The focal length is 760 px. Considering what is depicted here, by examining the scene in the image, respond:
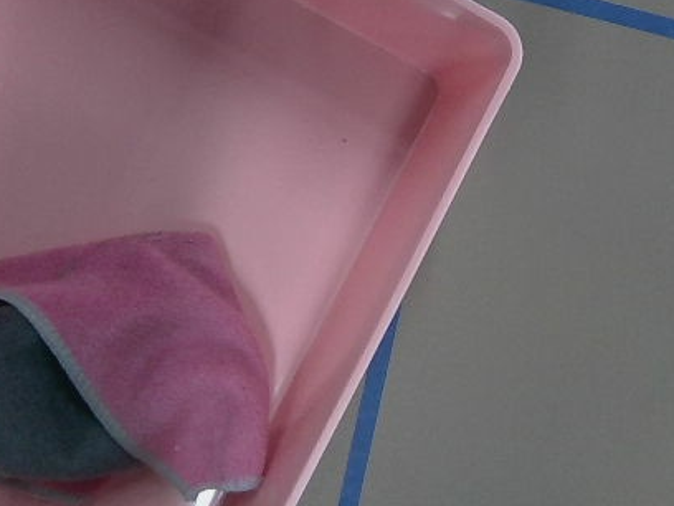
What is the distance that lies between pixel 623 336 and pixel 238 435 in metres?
0.20

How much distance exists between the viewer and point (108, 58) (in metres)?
0.36

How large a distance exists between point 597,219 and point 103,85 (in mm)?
251

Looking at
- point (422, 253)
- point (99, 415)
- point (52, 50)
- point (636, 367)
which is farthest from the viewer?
point (636, 367)

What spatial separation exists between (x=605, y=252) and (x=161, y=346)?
0.727 feet

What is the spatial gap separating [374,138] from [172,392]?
0.15 m

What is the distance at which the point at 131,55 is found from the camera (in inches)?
14.34

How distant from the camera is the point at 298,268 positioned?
1.243 ft

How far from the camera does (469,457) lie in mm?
391

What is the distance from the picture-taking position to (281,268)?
379 millimetres

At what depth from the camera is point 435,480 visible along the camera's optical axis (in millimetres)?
391

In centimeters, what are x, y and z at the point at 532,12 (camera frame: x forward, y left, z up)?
(37.3, -9.9, 12.1)

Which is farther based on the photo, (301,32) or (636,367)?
(636,367)

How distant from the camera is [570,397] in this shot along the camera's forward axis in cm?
39.0

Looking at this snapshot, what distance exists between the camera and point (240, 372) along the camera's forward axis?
35.2cm

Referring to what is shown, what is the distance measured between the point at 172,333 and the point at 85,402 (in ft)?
0.15

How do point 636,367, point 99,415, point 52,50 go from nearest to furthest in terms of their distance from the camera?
point 99,415 < point 52,50 < point 636,367

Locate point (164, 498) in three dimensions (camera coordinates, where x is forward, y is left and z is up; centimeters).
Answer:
(38.6, 8.2, -11.8)

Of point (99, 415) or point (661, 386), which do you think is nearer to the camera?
point (99, 415)

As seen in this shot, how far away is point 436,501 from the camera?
0.39 meters

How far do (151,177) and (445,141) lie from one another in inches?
5.60

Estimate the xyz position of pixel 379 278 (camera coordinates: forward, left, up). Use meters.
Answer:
(0.317, -0.018, -0.011)

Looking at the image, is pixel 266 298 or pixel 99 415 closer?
pixel 99 415
